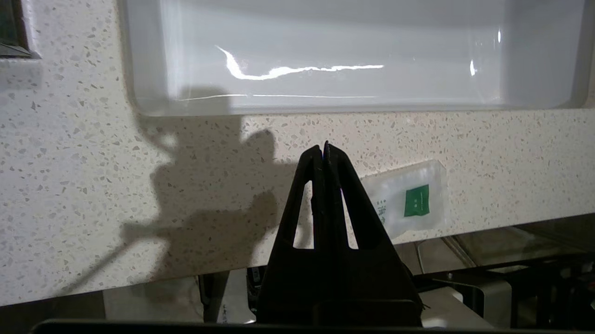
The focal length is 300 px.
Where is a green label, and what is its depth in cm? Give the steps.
Location: (416, 195)
Opposite edges: (416, 188), (416, 215)
Apparent size = 215 − 188 = 27 px
True size ≈ 2.7 cm
Distance = focal length × true size ÷ apparent size = 300 × 2.7 ÷ 27 = 30.0 cm
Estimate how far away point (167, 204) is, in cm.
24.7
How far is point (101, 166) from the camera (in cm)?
23.0
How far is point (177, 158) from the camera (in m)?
0.243
